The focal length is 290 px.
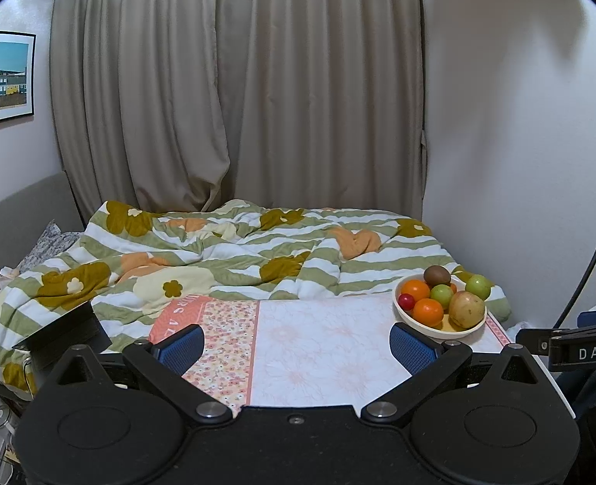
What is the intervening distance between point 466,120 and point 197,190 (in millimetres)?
1417

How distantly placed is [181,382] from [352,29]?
1690 millimetres

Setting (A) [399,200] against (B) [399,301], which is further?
(A) [399,200]

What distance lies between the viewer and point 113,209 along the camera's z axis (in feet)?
3.693

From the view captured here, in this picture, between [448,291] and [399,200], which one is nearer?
[448,291]

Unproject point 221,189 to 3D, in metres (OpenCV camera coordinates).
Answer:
(-0.426, -0.299, 1.570)

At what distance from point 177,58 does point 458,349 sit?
1604 mm

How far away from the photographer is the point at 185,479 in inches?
1.42

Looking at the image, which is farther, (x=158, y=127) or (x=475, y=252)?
(x=158, y=127)

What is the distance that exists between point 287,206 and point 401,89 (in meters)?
0.977

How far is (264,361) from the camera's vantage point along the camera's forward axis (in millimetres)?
430

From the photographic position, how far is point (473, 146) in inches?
41.64

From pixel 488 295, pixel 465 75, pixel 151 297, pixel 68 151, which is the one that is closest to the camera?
pixel 488 295

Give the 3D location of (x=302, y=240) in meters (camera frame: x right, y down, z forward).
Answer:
(0.019, -0.007, 1.199)

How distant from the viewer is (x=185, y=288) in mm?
898

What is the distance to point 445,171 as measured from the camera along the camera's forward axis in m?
1.313

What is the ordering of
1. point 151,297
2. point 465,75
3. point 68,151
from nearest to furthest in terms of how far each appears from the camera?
1. point 151,297
2. point 465,75
3. point 68,151

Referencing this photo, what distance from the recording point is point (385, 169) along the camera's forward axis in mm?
1651

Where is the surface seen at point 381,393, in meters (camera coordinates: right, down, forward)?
(0.122, 0.218, 0.367)

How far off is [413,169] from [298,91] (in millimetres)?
781

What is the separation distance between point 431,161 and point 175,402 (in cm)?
165.8

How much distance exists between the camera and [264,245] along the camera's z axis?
1191 mm

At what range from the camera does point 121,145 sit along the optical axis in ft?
4.439
